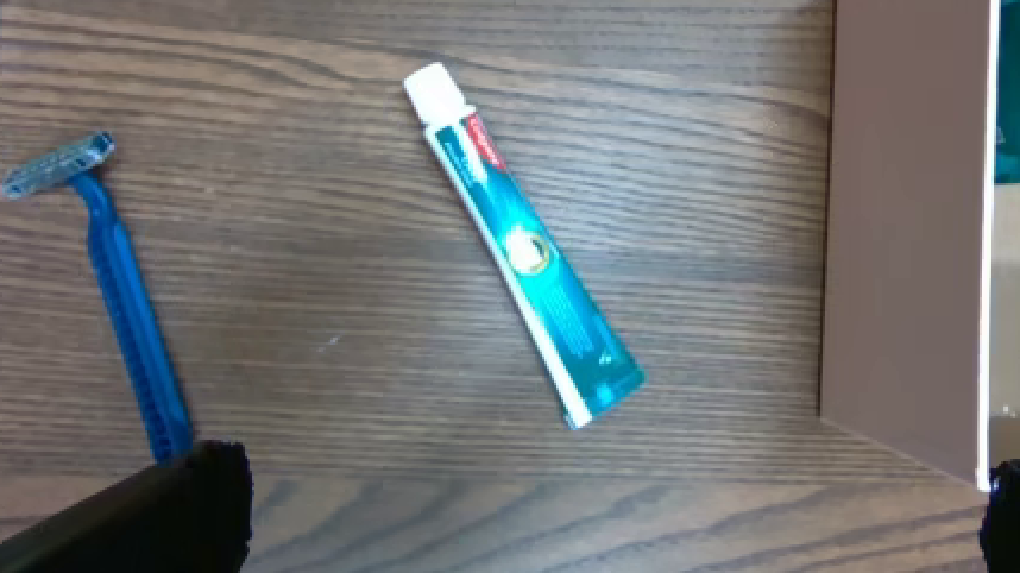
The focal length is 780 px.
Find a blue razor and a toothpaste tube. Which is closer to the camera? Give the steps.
Blue razor: pixel (70, 165), depth ~ 25.0 cm
Toothpaste tube: pixel (593, 367), depth ~ 29.2 cm
Comparison: 25.0 < 29.2
Answer: blue razor
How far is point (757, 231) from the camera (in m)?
0.32
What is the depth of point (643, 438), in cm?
30.4
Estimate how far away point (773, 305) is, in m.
0.32
